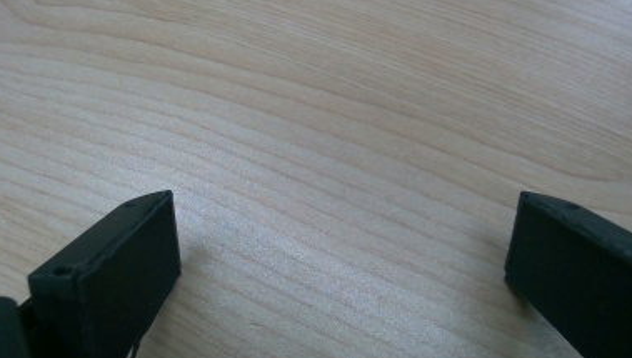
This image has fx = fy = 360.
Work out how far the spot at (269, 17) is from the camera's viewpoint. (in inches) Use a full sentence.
The camera is separated from the spot at (269, 17) by 5.7 in.

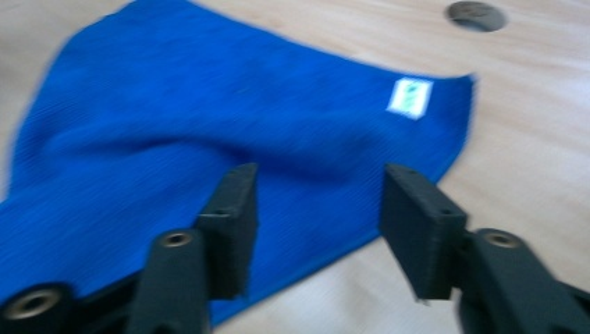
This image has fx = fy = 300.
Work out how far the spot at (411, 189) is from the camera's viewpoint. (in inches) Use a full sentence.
The camera is separated from the spot at (411, 189) by 3.1 in.

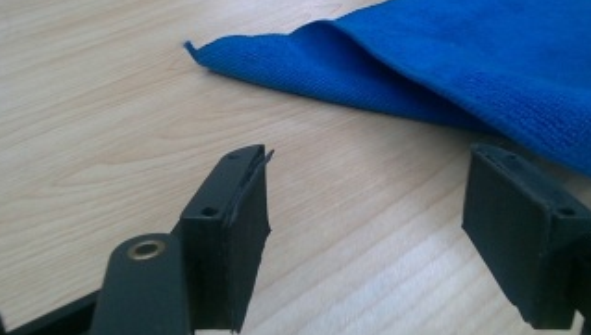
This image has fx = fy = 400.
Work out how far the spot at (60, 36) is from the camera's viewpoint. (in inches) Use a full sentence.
The camera is separated from the spot at (60, 36) by 10.9 in.

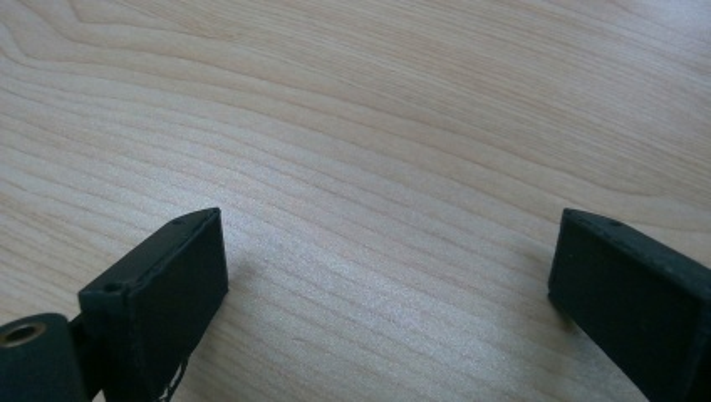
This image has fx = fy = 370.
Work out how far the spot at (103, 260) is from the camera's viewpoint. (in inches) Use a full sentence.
The camera is separated from the spot at (103, 260) by 4.1 in.

